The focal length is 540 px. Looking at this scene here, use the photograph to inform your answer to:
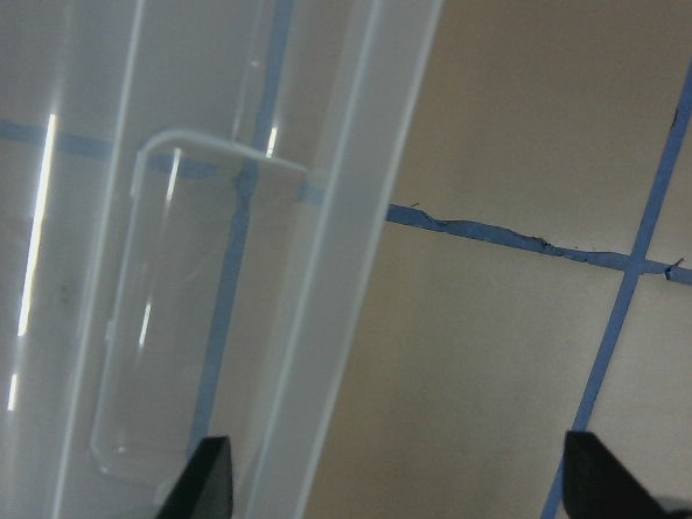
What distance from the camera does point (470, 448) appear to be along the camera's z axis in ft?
1.154

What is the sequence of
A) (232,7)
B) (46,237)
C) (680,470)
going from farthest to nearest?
1. (680,470)
2. (46,237)
3. (232,7)

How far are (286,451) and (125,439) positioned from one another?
0.097 metres

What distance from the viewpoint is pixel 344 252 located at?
314 millimetres

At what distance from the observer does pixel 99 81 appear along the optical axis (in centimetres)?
28.2

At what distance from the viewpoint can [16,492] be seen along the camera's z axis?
335 mm

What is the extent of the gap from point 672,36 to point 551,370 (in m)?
0.209

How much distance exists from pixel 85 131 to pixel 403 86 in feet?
0.563

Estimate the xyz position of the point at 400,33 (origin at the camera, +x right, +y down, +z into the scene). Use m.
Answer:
(0.029, -0.122, 0.287)

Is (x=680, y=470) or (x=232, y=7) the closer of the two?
(x=232, y=7)

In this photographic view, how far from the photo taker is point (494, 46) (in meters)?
0.292

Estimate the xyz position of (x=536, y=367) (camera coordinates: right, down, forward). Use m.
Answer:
(0.121, 0.069, 0.341)

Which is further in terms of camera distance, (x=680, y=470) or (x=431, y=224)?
(x=680, y=470)

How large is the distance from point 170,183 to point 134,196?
0.021 meters

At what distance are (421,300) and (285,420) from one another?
0.370 ft

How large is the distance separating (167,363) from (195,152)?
0.410ft

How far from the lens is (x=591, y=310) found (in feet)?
1.096

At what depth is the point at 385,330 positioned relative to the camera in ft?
1.075

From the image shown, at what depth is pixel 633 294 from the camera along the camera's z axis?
334mm

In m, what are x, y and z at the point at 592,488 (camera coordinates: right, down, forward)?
(0.058, 0.054, 0.127)

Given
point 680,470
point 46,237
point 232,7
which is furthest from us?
point 680,470

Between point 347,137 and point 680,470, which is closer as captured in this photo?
point 347,137

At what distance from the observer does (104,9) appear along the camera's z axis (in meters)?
0.274
